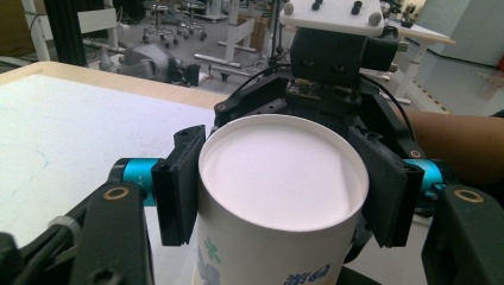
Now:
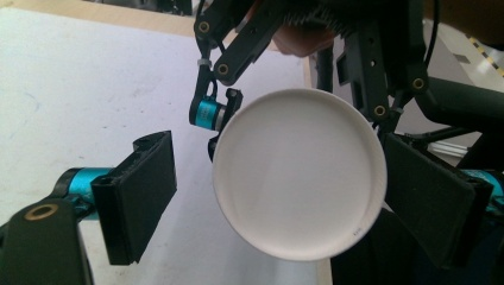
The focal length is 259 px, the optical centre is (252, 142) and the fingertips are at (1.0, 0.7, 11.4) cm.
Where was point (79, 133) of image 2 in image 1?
[81, 192]
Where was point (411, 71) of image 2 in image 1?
[404, 145]
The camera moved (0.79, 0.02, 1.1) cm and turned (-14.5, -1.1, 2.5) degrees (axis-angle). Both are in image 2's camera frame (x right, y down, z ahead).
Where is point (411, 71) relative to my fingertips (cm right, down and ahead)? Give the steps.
Same point in image 1: (404, 145)
Lens distortion: small
Without the rotation = (404, 145) rotated by (14.5, 1.1, -2.5) degrees = (415, 71)
Shift in x = 415 − 411 = 4 px, too small to triangulate
Depth ≈ 12.7 cm
Right of the camera = (x − centre x) × depth / focal length = (411 − 252) × 12.7 / 259 = 7.8 cm
Down from the camera = (y − centre y) × depth / focal length = (71 − 142) × 12.7 / 259 = -3.5 cm
From the fingertips = (right, down, depth) − fingertips = (7.8, -3.5, 12.7) − (1.0, 0.7, 11.4) = (6.8, -4.2, 1.3) cm
Would closing now pinch that exact spot? no
